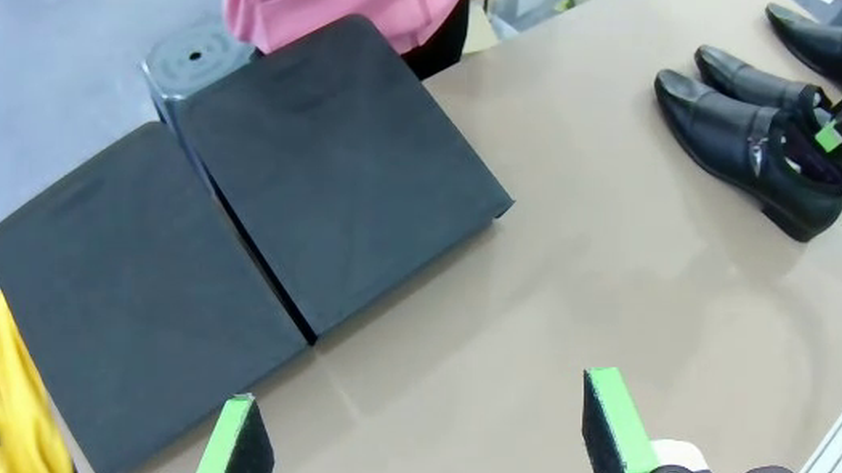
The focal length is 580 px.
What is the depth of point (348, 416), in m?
0.49
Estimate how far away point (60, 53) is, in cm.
209.6
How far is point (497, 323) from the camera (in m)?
0.54
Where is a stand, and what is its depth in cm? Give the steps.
Pixel: (335, 162)
Opposite edges: (243, 226), (433, 99)
Size in pixels = √((433 - 243)² + (226 - 99)²) = 229 px
Real size ≈ 21.2 cm
Distance from the camera = focal length · real size / size in pixels = 580 · 21.2 / 229 = 53.7 cm
